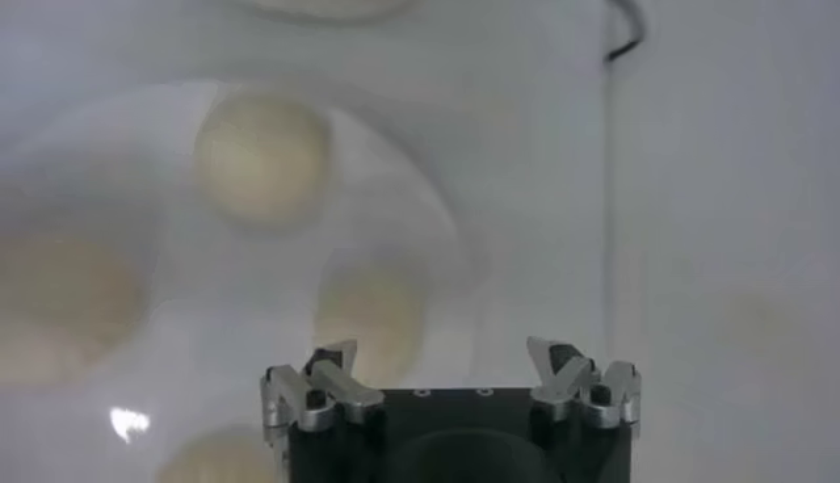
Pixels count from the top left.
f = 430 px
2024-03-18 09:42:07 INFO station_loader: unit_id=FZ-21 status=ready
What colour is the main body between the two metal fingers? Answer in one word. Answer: Black
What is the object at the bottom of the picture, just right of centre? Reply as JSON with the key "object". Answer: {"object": "robot gripper"}
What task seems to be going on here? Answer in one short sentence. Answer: The robot seems to be reaching in to pick up one of the pale, rounded food items.
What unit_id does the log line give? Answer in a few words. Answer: FZ-21
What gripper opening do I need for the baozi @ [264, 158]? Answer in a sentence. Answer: I'd put it at 9.0 centimeters.
